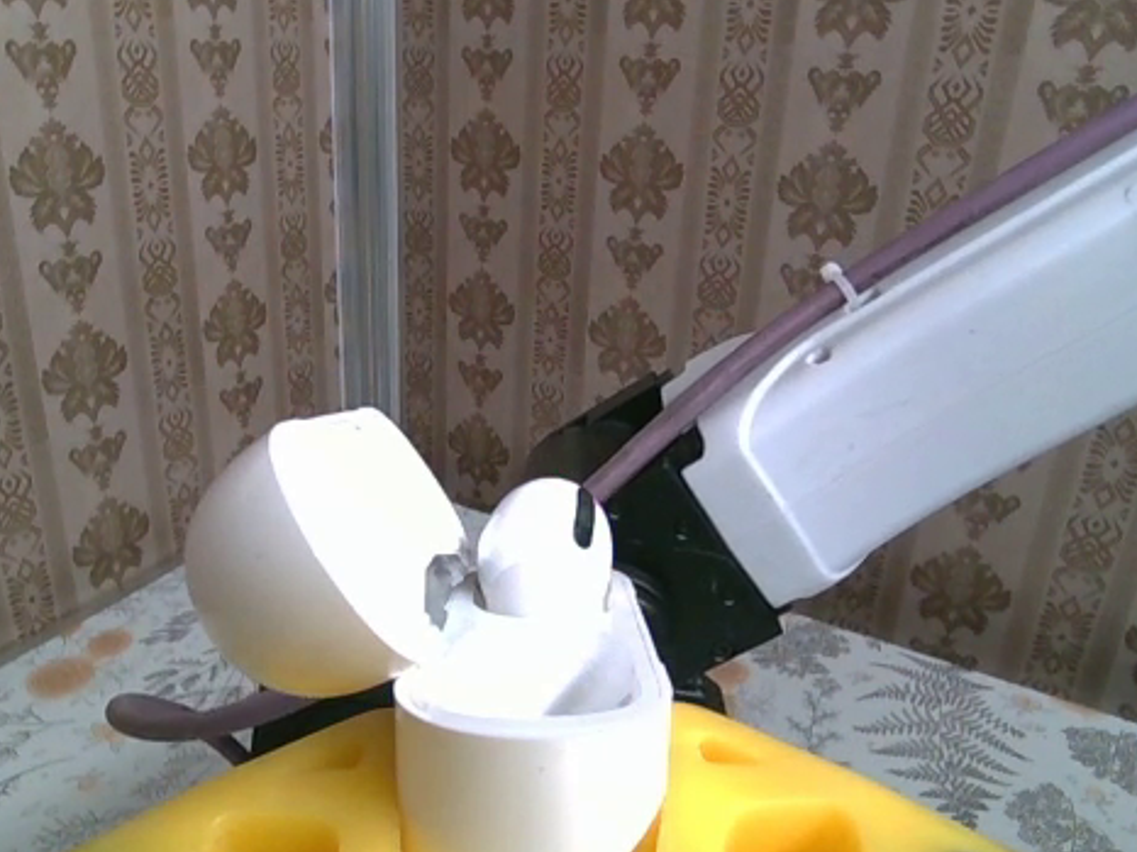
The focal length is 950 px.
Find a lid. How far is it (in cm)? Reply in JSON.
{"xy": [318, 533], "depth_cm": 6.4}
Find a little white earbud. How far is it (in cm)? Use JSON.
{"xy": [545, 545], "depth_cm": 9.0}
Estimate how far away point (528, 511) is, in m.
0.096
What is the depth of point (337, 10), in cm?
79.0
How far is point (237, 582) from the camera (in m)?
0.066
